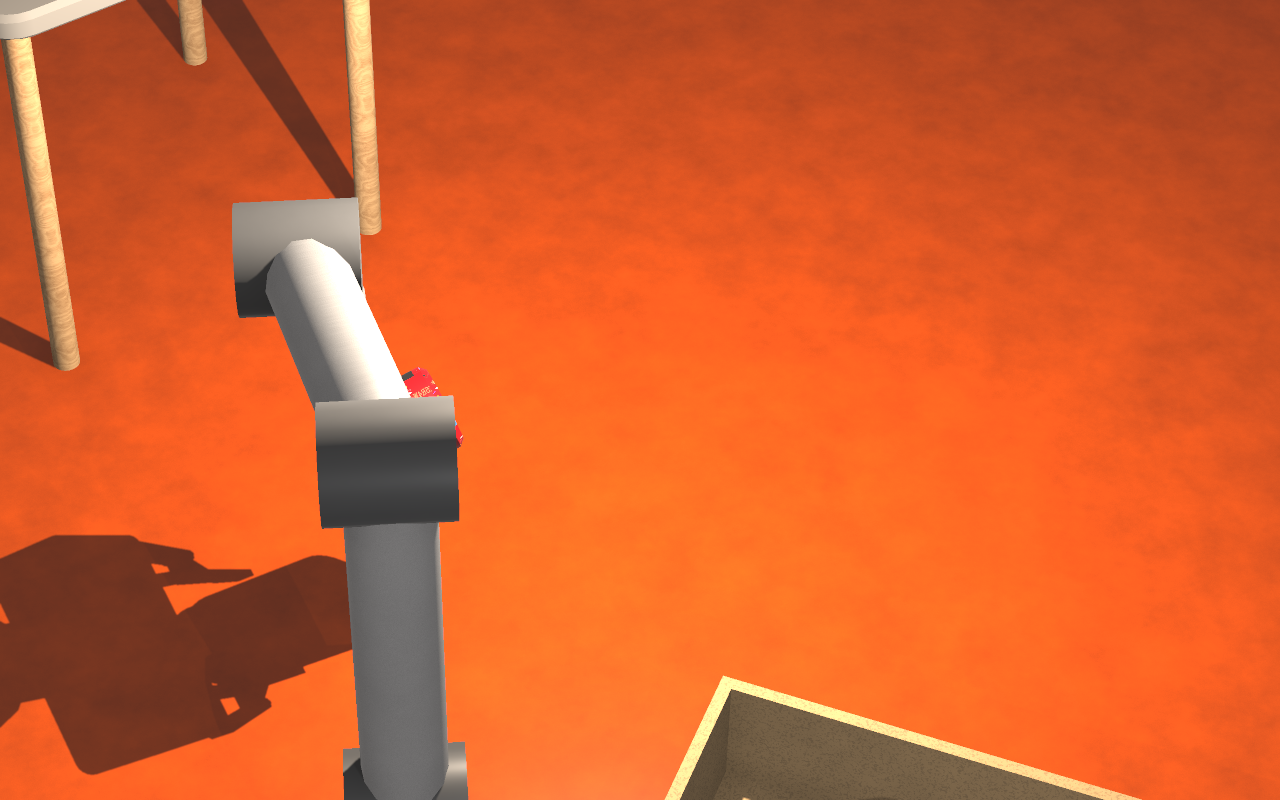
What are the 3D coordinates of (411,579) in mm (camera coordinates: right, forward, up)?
(-177, 2264, -139)

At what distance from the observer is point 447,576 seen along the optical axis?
2890mm

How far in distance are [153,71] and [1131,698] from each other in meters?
1.414

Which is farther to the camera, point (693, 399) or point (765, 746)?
point (693, 399)

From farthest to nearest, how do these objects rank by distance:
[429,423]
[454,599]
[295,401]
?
[295,401] → [454,599] → [429,423]

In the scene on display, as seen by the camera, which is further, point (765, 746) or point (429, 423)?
point (765, 746)

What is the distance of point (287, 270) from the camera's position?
2.386m

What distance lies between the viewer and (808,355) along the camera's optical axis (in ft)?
10.276

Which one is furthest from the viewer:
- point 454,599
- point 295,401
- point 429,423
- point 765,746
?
point 295,401

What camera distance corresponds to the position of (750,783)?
2.706m

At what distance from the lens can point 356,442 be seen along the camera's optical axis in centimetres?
217.4

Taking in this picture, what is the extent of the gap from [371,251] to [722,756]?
833 mm

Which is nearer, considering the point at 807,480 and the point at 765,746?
the point at 765,746

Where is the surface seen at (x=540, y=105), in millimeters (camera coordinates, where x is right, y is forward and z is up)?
(-117, 3435, 345)

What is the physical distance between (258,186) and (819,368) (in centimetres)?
68.7

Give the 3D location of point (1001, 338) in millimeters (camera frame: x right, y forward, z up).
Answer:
(390, 3158, 66)

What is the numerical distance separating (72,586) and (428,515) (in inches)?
30.95

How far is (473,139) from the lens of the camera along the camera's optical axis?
338.7cm

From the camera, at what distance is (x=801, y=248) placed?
3.259m

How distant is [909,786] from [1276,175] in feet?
3.510

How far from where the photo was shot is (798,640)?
9.312 feet

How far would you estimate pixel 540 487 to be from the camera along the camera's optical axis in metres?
2.981

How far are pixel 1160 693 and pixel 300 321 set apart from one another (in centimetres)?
96.1
